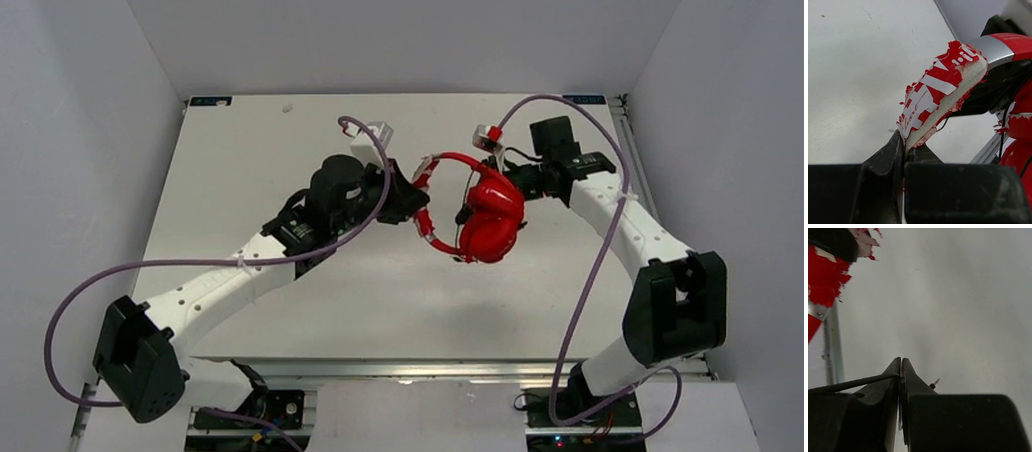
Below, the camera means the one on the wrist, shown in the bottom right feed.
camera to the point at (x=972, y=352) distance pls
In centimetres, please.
About 31.5 centimetres
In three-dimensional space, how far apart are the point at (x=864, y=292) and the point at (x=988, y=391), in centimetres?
About 32.1 centimetres
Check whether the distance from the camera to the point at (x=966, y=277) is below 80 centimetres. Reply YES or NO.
YES
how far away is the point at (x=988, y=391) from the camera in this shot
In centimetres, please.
About 29.5 centimetres
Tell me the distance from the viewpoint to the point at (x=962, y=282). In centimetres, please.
About 34.9 centimetres
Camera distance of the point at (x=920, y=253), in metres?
About 0.389 metres
